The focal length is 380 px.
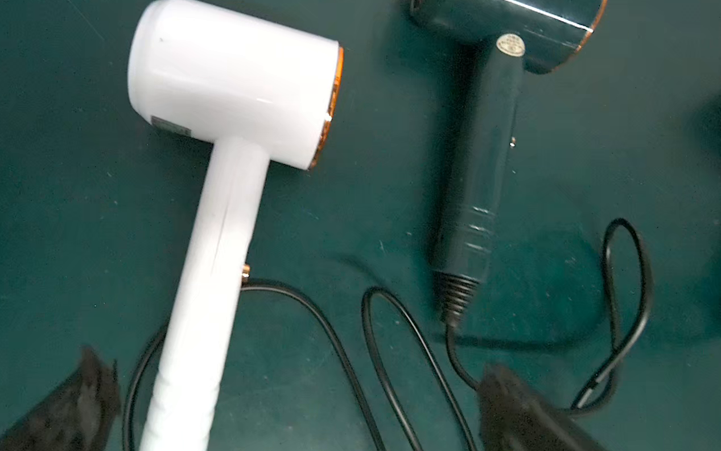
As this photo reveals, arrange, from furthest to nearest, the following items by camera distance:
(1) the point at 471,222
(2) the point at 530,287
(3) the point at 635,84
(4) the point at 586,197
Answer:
(3) the point at 635,84 → (4) the point at 586,197 → (2) the point at 530,287 → (1) the point at 471,222

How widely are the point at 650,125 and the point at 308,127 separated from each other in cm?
32.0

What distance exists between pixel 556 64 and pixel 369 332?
22.0 centimetres

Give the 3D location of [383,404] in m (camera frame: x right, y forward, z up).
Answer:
(0.011, 0.258, -0.100)

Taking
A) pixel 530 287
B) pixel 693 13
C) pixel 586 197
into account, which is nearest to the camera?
pixel 530 287

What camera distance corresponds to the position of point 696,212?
364 mm

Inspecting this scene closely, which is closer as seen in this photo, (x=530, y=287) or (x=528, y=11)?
(x=528, y=11)

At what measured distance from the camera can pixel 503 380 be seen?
98 millimetres

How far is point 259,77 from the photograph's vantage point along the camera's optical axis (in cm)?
18.6

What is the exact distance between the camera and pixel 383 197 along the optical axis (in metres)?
0.276

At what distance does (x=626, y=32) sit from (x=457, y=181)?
0.251 m

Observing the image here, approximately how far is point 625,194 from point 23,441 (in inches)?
15.35

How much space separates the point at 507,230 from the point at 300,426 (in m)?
0.189

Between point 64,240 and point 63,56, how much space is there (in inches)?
4.64

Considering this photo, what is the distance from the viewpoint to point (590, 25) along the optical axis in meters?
0.270

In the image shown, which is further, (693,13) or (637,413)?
(693,13)

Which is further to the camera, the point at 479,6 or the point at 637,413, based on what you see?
the point at 637,413

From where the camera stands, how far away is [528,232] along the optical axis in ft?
1.017

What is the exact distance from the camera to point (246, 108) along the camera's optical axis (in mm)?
185

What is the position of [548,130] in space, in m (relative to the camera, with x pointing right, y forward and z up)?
(0.147, 0.331, 0.074)

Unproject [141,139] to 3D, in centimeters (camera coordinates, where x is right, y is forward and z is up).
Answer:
(-14.3, 22.5, 5.2)

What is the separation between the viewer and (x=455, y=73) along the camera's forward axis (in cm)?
31.1

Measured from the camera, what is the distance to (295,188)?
25.6 centimetres
